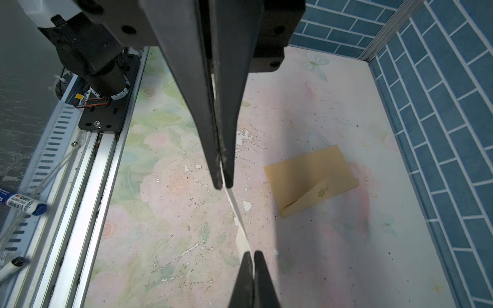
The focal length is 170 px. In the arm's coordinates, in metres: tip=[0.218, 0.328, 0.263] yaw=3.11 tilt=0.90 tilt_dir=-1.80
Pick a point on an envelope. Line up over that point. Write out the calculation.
Envelope: pixel (309, 173)
Where the gripper would land: (217, 246)
Offset right in the image ≈ 0.208 m
Offset up in the image ≈ 0.148 m
Image right, in the arm's axes = (cos(yaw), sin(yaw)) = (cos(3.11), sin(3.11)) = (-1.000, 0.032)
Image up, in the arm's axes = (-sin(yaw), cos(yaw)) = (-0.032, -1.000)
Move = offset right × image right + offset up × image up = 0.208 × (-1.000, 0.032) + 0.148 × (-0.032, -1.000) = (-0.213, -0.141) m
Goal = tip + move = (0.218, 0.328) + (-0.213, -0.141) = (0.005, 0.187) m
Length of the move = √((-0.213)² + (-0.141)²) = 0.255 m
Lined up already (within 0.02 m)? 0.255 ≥ 0.02, so no
